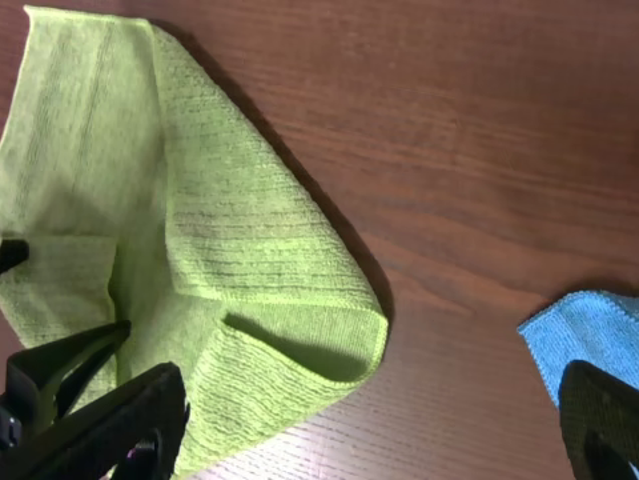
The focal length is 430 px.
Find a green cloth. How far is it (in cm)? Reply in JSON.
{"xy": [176, 228], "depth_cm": 27.7}
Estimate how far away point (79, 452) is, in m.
0.062
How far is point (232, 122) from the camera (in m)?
0.275
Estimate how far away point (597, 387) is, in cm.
8.1
